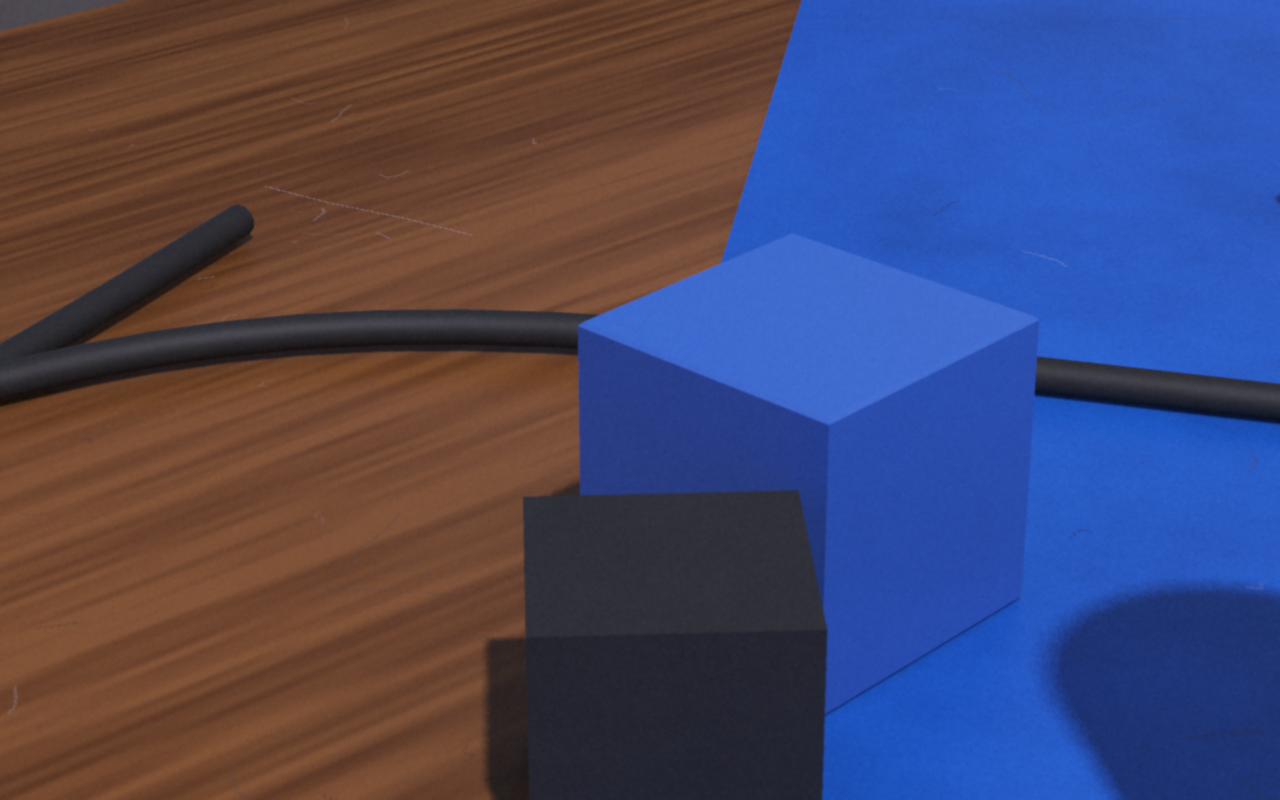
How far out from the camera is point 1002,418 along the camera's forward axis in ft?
1.380

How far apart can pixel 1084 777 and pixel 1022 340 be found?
66 millimetres

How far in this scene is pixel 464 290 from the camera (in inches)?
21.78

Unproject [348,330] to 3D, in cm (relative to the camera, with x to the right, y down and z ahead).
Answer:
(-5.4, -1.3, 52.2)

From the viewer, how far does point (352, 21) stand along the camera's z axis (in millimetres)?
705

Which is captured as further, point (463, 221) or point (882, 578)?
point (463, 221)

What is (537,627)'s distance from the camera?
1.174 feet

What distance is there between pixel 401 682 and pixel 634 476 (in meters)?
0.046

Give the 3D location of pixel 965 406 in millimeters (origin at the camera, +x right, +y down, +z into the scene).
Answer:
(47, 1, 412)

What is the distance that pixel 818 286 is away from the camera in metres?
0.430

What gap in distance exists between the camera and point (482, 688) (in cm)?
42.0

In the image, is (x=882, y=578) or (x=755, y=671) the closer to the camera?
(x=755, y=671)

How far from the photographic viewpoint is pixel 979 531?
42.5 centimetres

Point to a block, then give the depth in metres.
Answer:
[836,425], 0.390 metres

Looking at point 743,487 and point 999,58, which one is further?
point 999,58

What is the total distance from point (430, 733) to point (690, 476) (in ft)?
0.174

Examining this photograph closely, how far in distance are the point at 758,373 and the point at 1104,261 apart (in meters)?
0.179

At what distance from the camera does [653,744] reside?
36.3 centimetres
